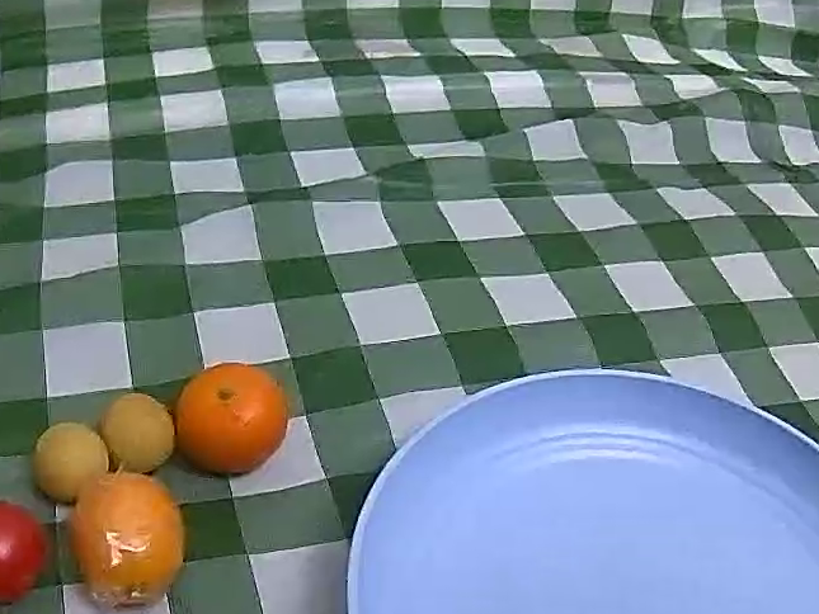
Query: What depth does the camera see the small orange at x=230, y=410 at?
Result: ~314 mm
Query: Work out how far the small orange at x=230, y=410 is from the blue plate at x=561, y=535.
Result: ~119 mm
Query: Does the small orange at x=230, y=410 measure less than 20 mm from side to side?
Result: No
